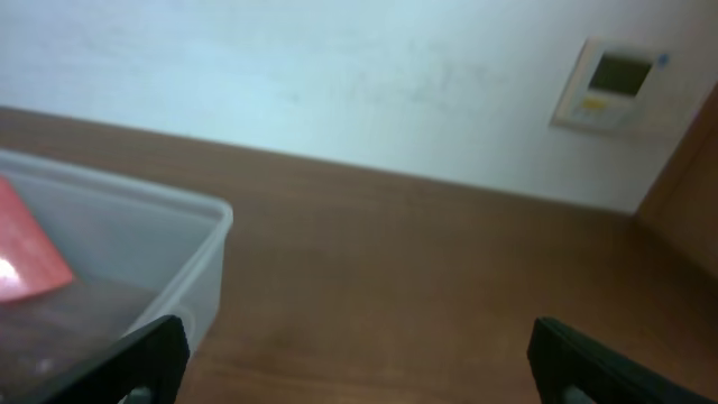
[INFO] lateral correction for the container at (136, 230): Left.
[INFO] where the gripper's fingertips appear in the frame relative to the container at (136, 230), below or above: Below.
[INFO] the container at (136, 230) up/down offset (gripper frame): 69 mm down.
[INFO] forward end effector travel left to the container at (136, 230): 178 mm.
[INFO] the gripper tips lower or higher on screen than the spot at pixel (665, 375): Higher.
